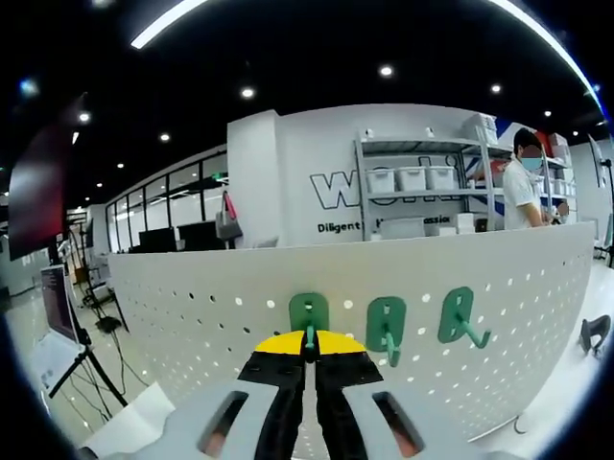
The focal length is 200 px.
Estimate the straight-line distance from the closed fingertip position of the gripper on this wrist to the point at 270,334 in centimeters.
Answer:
4.5

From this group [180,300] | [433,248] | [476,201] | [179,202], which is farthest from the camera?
[179,202]

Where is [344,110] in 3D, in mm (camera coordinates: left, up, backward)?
(-465, 1692, -2310)

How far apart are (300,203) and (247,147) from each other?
1.027m

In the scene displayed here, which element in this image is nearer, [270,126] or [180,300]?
[180,300]

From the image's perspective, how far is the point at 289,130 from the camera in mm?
2491

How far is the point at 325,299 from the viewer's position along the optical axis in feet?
0.399

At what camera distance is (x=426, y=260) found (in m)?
0.105

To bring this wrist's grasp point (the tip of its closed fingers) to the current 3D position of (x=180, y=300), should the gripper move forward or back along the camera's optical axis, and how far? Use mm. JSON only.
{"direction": "forward", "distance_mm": 25}

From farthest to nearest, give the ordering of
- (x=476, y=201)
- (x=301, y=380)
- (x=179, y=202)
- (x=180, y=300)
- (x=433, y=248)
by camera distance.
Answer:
1. (x=179, y=202)
2. (x=476, y=201)
3. (x=180, y=300)
4. (x=433, y=248)
5. (x=301, y=380)

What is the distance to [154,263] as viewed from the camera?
155 millimetres

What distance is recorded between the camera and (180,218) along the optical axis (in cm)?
351.5

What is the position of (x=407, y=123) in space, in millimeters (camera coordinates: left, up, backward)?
(-1289, 1513, -2162)

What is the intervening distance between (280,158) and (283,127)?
20.71 inches

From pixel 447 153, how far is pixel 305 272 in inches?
113.62

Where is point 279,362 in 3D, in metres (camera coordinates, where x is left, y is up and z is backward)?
(0.012, -0.051, -0.070)

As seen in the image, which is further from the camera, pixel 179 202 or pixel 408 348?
pixel 179 202

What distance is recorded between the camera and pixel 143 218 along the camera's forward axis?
3799 millimetres

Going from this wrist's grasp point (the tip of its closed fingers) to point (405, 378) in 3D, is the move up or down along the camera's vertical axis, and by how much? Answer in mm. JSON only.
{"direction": "down", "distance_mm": 57}

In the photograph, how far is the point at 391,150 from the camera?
2.080m

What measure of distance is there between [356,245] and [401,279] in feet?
0.114

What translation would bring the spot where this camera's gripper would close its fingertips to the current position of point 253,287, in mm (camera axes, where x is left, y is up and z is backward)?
(50, 21, -4)

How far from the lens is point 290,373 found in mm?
63

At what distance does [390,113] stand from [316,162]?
1.255 metres

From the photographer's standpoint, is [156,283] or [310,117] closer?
[156,283]

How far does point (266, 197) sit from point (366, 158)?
1342 mm

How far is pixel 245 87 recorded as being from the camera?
68.67 inches
